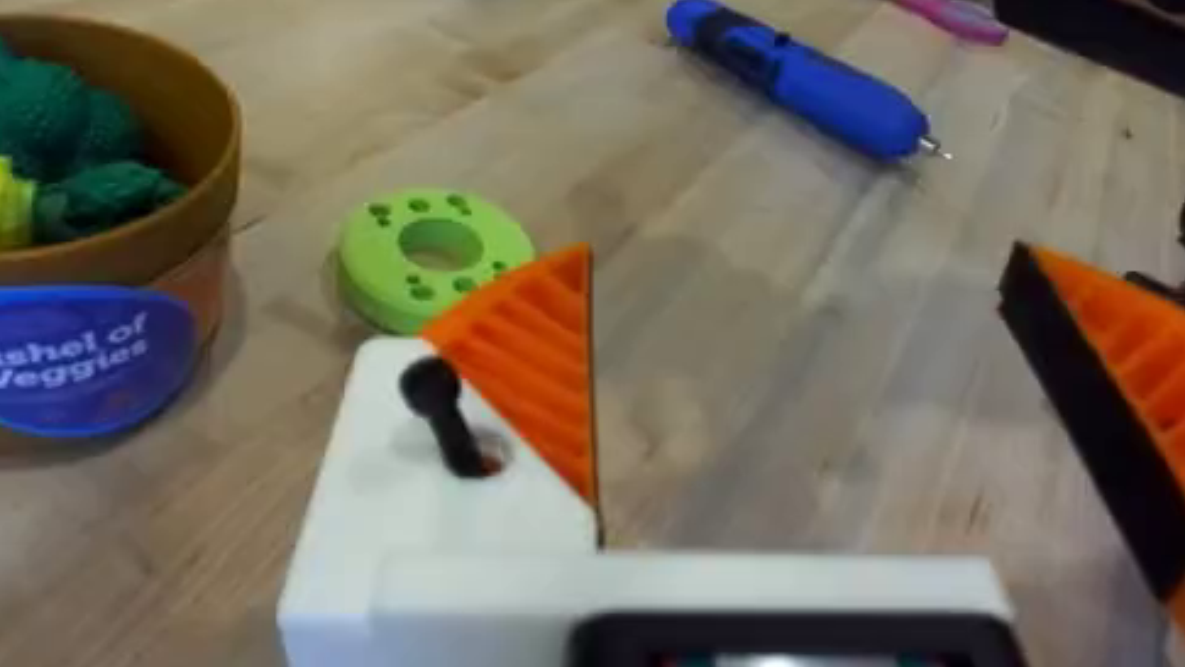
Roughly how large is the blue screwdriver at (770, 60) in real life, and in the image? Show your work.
Physical size ≈ 22.4 cm
Edges: (672, 7), (947, 157)
Size in the image = √((947 - 672)² + (157 - 7)²) = 313 px
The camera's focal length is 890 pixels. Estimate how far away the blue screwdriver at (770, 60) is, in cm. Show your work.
Depth = focal length · physical size / size in the image = 890 · 22.4 / 313 = 63.7 cm
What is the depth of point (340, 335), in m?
0.37
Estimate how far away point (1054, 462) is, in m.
0.41
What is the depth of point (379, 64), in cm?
55.2
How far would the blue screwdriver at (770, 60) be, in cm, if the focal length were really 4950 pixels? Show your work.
Depth = focal length · physical size / size in the image = 4950 · 22.4 / 313 = 354.2 cm
